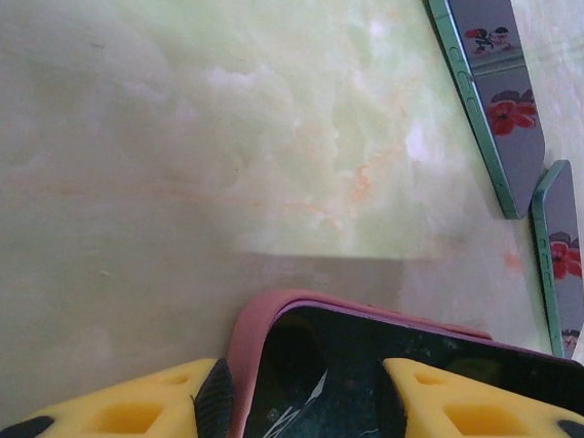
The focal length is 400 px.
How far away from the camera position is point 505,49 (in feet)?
0.684

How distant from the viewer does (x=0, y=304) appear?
0.231ft

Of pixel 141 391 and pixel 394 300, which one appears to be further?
pixel 394 300

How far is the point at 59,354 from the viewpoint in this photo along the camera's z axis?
0.251 feet

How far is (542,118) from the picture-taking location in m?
0.285

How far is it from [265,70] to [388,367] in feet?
0.271

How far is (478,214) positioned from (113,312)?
0.184 metres

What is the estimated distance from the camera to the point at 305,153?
0.401 feet

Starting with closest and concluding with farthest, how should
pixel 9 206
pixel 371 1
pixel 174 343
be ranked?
pixel 9 206 → pixel 174 343 → pixel 371 1

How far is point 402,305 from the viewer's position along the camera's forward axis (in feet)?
0.517

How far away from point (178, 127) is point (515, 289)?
9.13 inches

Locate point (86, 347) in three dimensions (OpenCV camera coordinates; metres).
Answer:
(-0.041, 0.026, 0.080)

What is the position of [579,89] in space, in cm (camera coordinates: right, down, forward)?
(26.1, -11.7, 36.1)

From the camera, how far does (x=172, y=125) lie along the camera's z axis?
0.093m

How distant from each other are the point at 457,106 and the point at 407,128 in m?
0.048

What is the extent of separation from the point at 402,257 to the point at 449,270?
4.0cm

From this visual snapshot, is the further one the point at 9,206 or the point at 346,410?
the point at 346,410

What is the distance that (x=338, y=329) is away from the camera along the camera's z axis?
11.0 centimetres

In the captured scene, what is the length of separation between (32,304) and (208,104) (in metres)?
0.058

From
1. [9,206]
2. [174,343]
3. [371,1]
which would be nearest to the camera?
[9,206]

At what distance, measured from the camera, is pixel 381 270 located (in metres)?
0.148

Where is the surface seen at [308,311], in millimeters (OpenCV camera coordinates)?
(4, 24, 105)

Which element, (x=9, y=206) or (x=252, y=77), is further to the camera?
(x=252, y=77)
